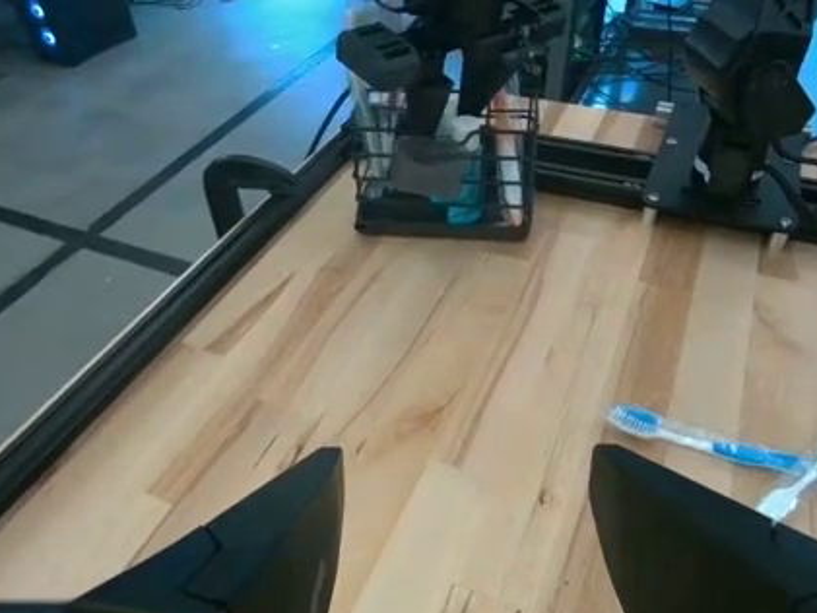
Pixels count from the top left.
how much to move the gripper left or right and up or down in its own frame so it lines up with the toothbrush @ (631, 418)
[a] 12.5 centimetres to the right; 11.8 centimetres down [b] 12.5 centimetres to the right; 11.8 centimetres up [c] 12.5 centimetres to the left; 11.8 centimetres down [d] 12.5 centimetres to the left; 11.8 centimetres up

a

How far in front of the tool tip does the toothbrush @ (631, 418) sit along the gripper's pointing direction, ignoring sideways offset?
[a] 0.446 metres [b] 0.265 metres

b

